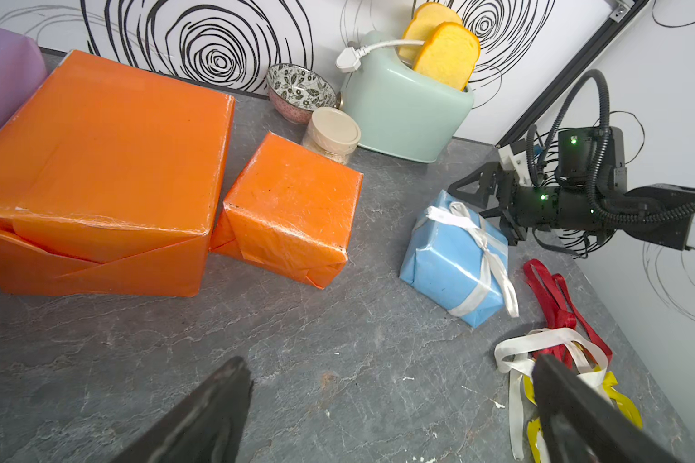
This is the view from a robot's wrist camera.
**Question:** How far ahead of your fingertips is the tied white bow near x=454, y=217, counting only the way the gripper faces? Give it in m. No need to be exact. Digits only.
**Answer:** 0.31

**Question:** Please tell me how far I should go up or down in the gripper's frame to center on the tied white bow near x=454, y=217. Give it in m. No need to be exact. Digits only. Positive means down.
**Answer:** 0.14

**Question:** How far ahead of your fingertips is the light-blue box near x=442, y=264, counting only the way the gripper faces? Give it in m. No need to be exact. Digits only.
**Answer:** 0.25

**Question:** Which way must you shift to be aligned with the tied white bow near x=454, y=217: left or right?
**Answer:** right

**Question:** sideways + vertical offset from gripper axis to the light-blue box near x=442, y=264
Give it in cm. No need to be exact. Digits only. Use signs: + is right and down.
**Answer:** [7, 17]

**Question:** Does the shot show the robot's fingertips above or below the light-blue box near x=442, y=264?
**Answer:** below

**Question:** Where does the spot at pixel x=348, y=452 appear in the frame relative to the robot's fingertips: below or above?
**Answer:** below

